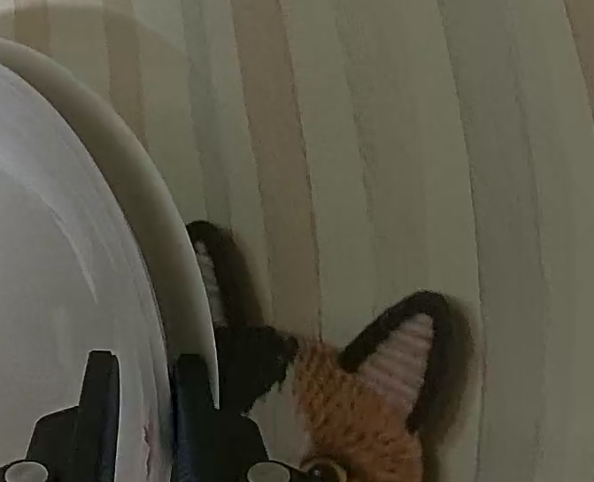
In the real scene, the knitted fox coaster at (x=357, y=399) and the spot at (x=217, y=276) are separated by 5.5 centimetres, point to point.
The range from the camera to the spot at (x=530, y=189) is 13.9 centimetres.
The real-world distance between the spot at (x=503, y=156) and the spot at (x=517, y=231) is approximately 2.0 centimetres.
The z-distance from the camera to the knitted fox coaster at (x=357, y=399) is 15.3 centimetres.
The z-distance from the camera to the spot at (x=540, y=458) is 14.1 centimetres.
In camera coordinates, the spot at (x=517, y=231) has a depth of 14.0 centimetres.
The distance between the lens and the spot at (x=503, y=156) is 14.0 centimetres.
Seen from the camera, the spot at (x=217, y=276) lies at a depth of 16.0 centimetres.
